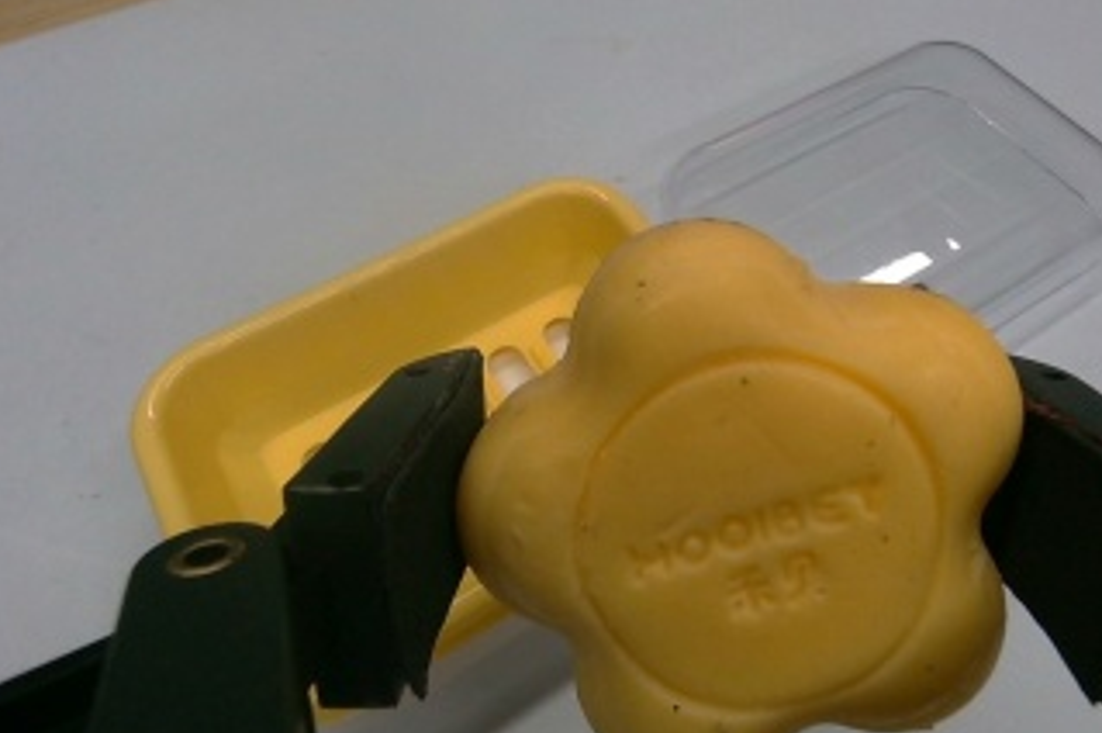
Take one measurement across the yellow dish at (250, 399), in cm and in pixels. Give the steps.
Physical span ≈ 12.3 cm
Opposite edges: (148, 475), (636, 231)
Apparent span = √((636 − 148)² + (475 − 231)²) = 546 px
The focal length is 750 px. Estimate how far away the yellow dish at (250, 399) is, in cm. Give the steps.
Distance = focal length × physical span ÷ apparent span = 750 × 12.3 ÷ 546 = 16.9 cm
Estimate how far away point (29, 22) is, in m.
0.297
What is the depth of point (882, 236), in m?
0.238
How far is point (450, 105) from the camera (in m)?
0.266
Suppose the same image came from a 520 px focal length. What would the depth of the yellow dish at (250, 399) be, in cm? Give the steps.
Distance = focal length × physical span ÷ apparent span = 520 × 12.3 ÷ 546 = 11.7 cm
